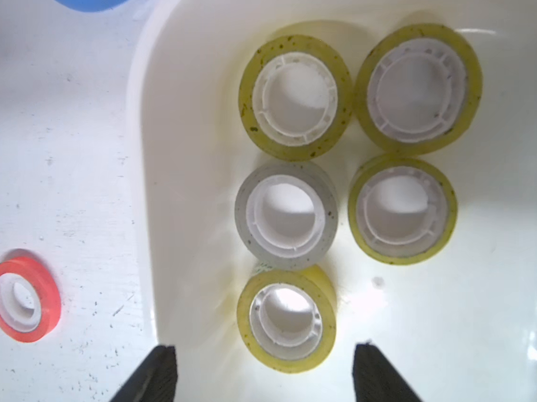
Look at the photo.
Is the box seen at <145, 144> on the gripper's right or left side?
Left
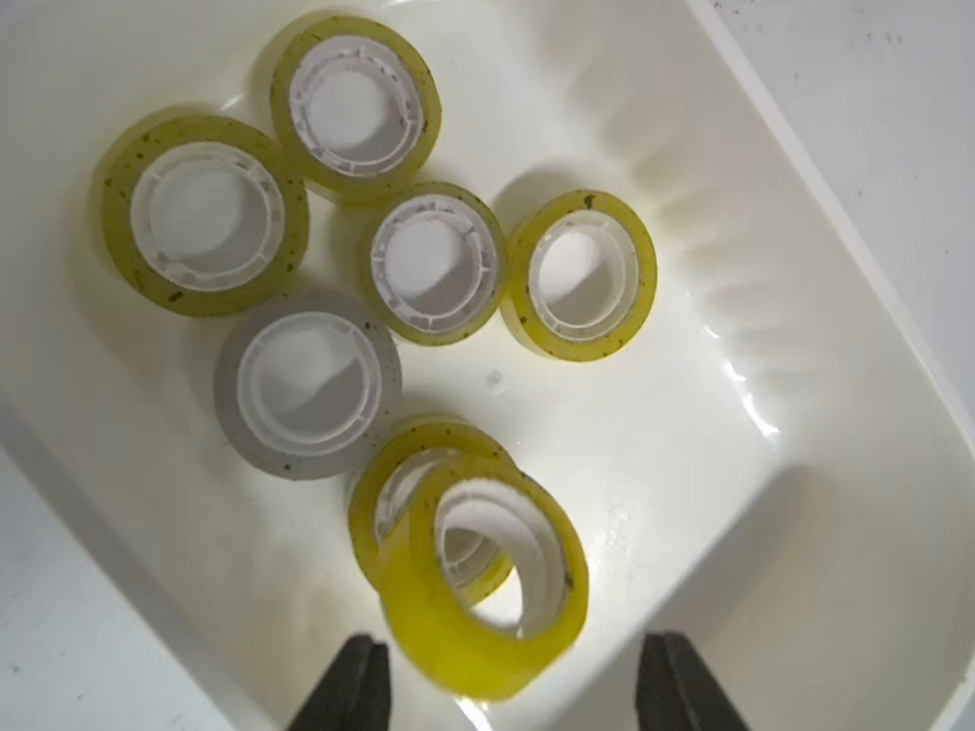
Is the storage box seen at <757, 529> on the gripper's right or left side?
Right
